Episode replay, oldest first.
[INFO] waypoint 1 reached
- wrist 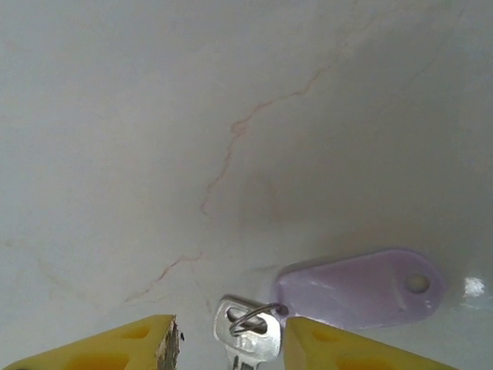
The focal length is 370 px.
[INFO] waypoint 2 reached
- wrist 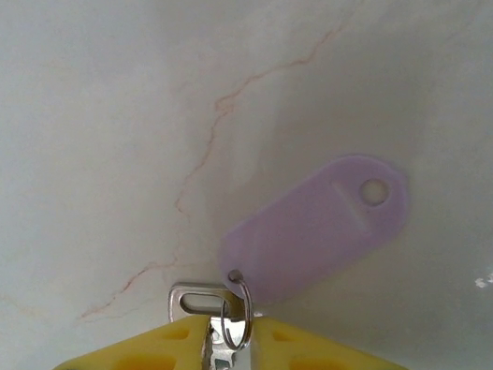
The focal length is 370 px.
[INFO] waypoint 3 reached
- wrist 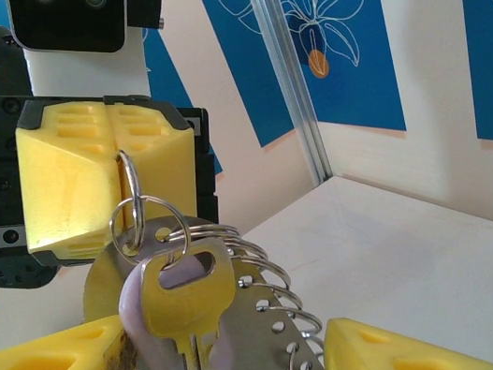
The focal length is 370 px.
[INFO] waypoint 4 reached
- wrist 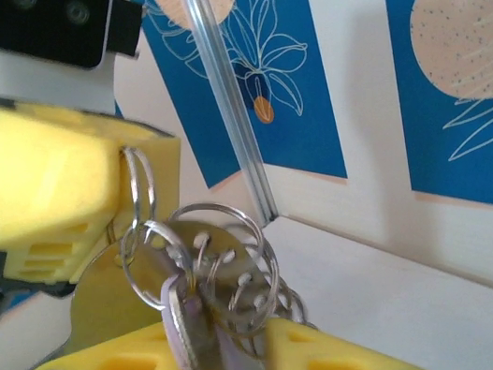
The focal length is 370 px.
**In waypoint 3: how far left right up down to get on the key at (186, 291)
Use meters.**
left by 0.011 meters / up by 0.014 meters

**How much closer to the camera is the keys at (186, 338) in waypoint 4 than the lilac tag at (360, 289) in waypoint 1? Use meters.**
0.033 meters

